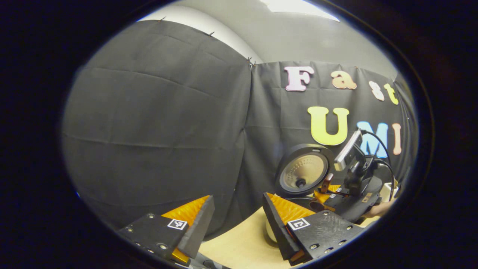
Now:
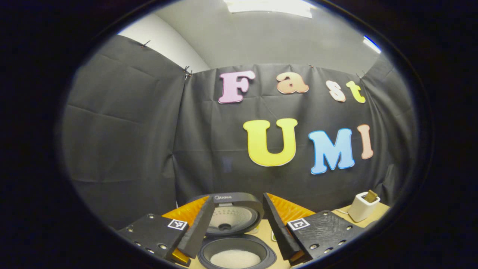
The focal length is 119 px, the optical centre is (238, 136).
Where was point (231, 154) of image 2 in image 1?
[296, 131]
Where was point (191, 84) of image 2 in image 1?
[258, 72]
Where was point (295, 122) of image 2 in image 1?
[347, 112]
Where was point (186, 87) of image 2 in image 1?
[254, 75]
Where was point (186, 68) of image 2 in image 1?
[249, 59]
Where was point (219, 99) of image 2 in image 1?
[286, 87]
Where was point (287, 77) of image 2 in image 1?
[339, 74]
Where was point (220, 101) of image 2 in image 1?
[287, 88]
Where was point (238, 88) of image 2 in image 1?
[301, 80]
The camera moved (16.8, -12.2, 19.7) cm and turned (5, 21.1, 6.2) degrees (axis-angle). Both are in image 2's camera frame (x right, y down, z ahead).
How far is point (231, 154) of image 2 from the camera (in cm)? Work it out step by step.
In image 1: (296, 131)
Lens distortion: too large to triangulate
Depth by eye ~ 76.3 cm
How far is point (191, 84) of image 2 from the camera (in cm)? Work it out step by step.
In image 1: (258, 72)
Lens distortion: too large to triangulate
Depth by eye ~ 103.1 cm
